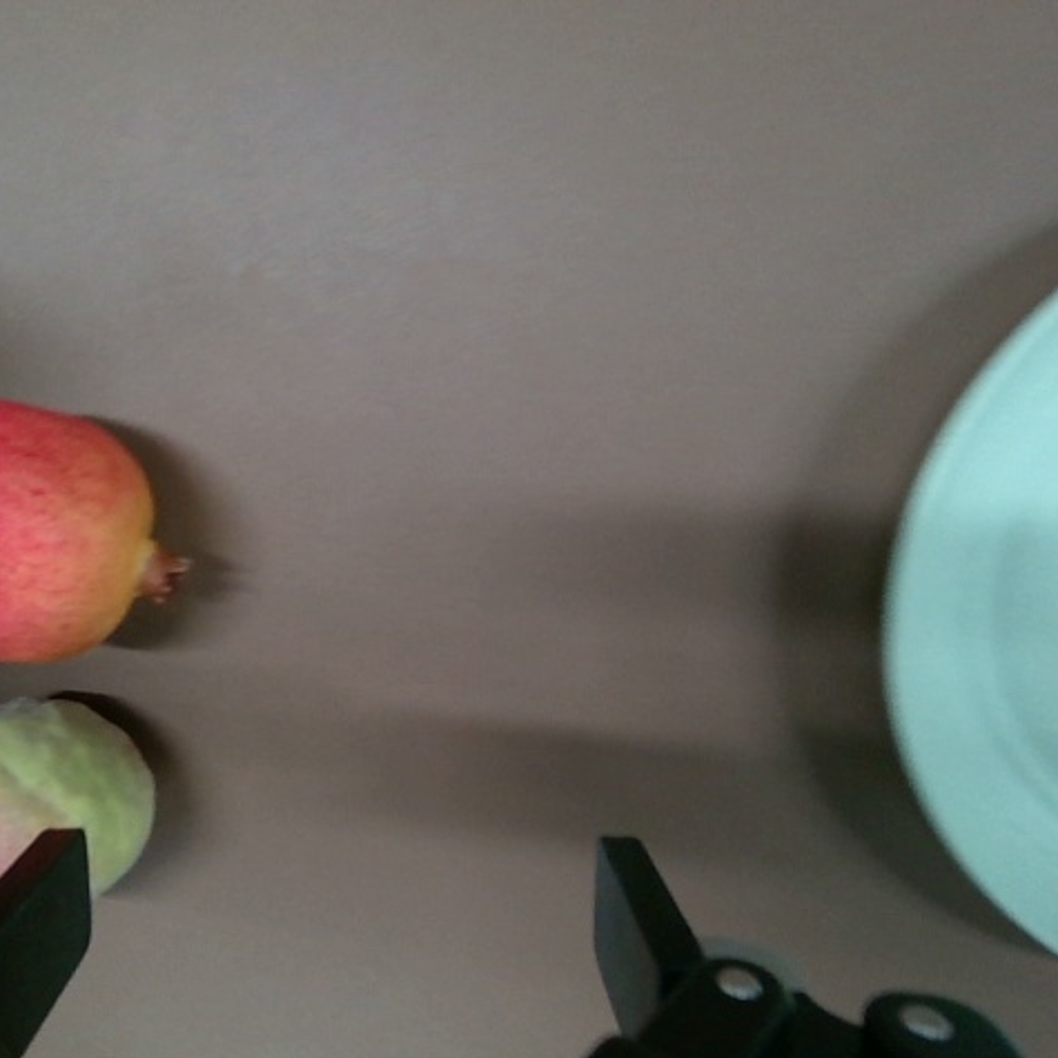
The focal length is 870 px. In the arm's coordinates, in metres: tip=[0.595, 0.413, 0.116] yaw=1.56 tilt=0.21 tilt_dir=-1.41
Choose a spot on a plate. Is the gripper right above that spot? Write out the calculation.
Plate: at (996, 629)
Spot straight below the gripper: (441, 671)
Error right in the image: about 0.155 m
Error up in the image: about 0.021 m
Image right, in the arm's axes = (cos(yaw), sin(yaw)) = (cos(1.56), sin(1.56)) = (0.011, 1.000)
Image up, in the arm's axes = (-sin(yaw), cos(yaw)) = (-1.000, 0.011)
Move = error right * image right + error up * image up = 0.155 * (0.011, 1.000) + 0.021 * (-1.000, 0.011) = (-0.019, 0.155) m
Goal = tip + move = (0.595, 0.413) + (-0.019, 0.155) = (0.576, 0.568) m
Length of the move = sqrt((-0.019)^2 + 0.155^2) = 0.156 m
Lined up (within 0.02 m)? 0.156 >= 0.02, so no
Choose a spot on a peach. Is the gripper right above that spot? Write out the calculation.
Peach: at (32, 767)
Spot straight below the gripper: (441, 671)
Error right in the image: about -0.117 m
Error up in the image: about -0.021 m
Image right, in the arm's axes = (cos(yaw), sin(yaw)) = (cos(1.56), sin(1.56)) = (0.011, 1.000)
Image up, in the arm's axes = (-sin(yaw), cos(yaw)) = (-1.000, 0.011)
Move = error right * image right + error up * image up = -0.117 * (0.011, 1.000) + (-0.021) * (-1.000, 0.011) = (0.020, -0.117) m
Goal = tip + move = (0.595, 0.413) + (0.020, -0.117) = (0.615, 0.296) m
Length of the move = sqrt(0.020^2 + (-0.117)^2) = 0.119 m
Lined up (within 0.02 m)? 0.119 >= 0.02, so no
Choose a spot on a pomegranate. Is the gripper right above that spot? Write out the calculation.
Pomegranate: at (7, 544)
Spot straight below the gripper: (441, 671)
Error right in the image: about -0.103 m
Error up in the image: about 0.050 m
Image right, in the arm's axes = (cos(yaw), sin(yaw)) = (cos(1.56), sin(1.56)) = (0.011, 1.000)
Image up, in the arm's axes = (-sin(yaw), cos(yaw)) = (-1.000, 0.011)
Move = error right * image right + error up * image up = -0.103 * (0.011, 1.000) + 0.050 * (-1.000, 0.011) = (-0.051, -0.102) m
Goal = tip + move = (0.595, 0.413) + (-0.051, -0.102) = (0.544, 0.311) m
Length of the move = sqrt((-0.051)^2 + (-0.102)^2) = 0.114 m
Lined up (within 0.02 m)? 0.114 >= 0.02, so no
